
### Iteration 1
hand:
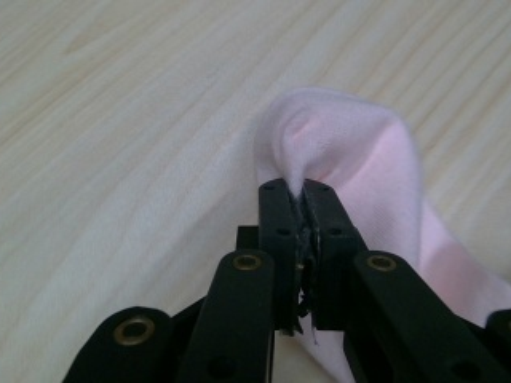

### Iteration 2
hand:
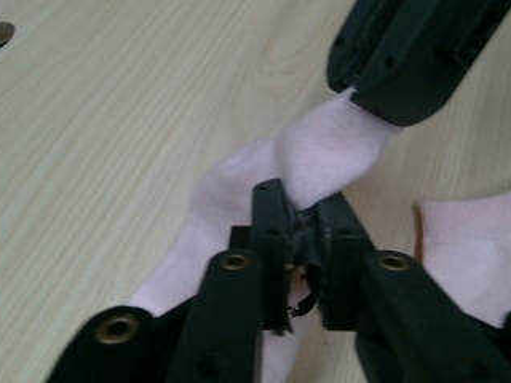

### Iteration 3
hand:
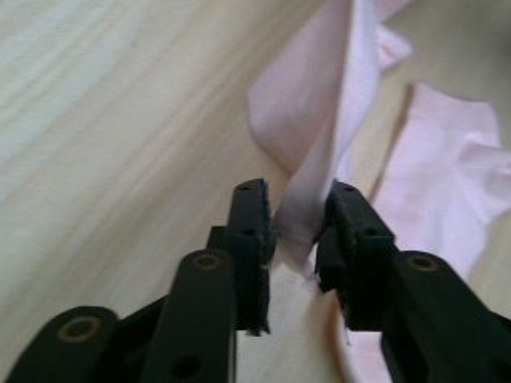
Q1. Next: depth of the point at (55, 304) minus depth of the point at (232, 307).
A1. About 2.4 inches

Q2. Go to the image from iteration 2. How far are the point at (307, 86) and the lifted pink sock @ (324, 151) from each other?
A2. About 5.0 inches

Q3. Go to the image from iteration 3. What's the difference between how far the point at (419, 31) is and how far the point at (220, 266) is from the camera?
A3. About 5.2 inches

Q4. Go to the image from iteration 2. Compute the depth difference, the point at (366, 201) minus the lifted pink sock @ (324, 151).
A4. About 2.7 inches

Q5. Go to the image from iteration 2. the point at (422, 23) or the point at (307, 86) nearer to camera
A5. The point at (422, 23)

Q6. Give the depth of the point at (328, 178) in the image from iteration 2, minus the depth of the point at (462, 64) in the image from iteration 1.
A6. -1.6 inches

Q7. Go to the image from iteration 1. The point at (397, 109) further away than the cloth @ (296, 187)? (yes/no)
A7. Yes

